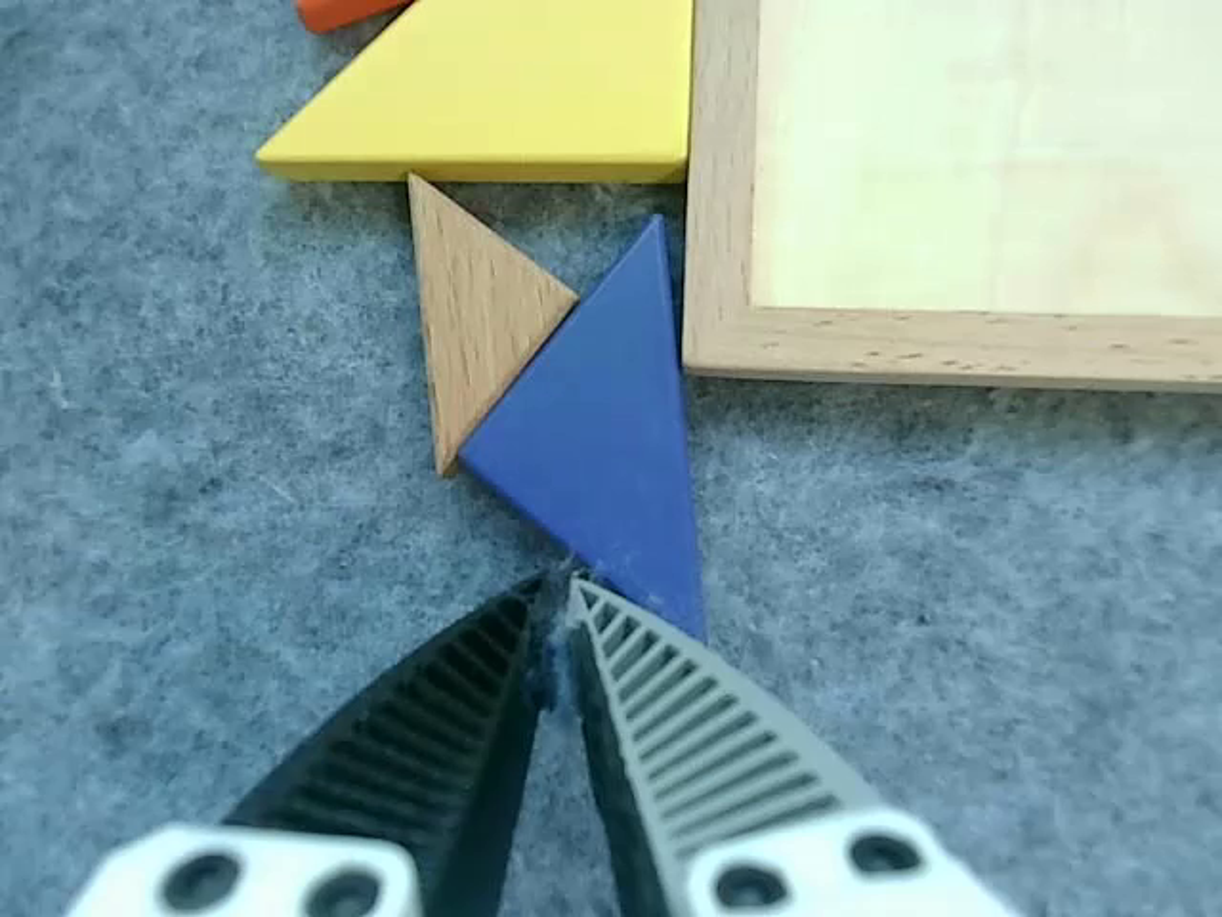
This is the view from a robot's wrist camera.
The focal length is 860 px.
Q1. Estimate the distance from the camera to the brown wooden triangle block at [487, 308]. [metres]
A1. 0.130

